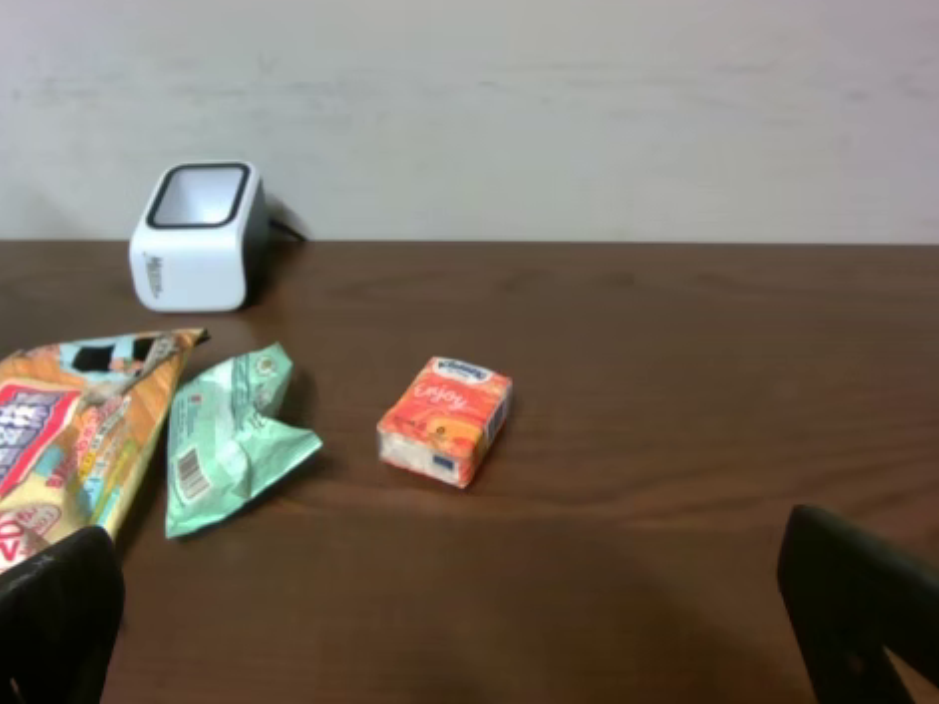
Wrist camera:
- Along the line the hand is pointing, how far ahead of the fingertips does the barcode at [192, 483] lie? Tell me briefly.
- About 18.1 centimetres, forward only.
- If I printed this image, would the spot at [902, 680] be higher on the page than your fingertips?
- Nope.
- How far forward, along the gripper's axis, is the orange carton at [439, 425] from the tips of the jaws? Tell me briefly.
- Something like 21.2 centimetres.
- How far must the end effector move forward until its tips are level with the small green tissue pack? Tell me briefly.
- 18.8 centimetres from the fingertips.
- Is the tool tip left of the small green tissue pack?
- Nope.
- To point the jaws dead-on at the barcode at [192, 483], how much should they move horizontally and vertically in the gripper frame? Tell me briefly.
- Shift 11.8 centimetres left and 11.9 centimetres down.
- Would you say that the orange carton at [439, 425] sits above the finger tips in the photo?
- Yep.
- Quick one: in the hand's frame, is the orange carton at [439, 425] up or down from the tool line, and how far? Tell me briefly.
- The gripper should go 10.5 centimetres down.
